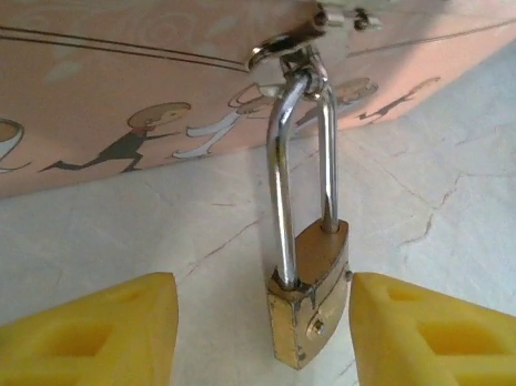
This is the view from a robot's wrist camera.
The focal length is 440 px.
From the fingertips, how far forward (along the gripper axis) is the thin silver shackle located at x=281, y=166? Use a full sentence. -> The fingertips would come level with the thin silver shackle located at x=281, y=166 after a forward move of 0.9 cm.
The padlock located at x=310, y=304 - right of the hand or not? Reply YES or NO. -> YES.
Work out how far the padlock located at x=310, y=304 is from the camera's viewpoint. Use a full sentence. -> In this image, the depth of the padlock located at x=310, y=304 is roughly 9.7 cm.
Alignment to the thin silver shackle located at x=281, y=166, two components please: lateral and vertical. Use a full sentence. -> In its own frame, the gripper should go toward the thin silver shackle located at x=281, y=166 by 0.4 cm right and 2.7 cm up.
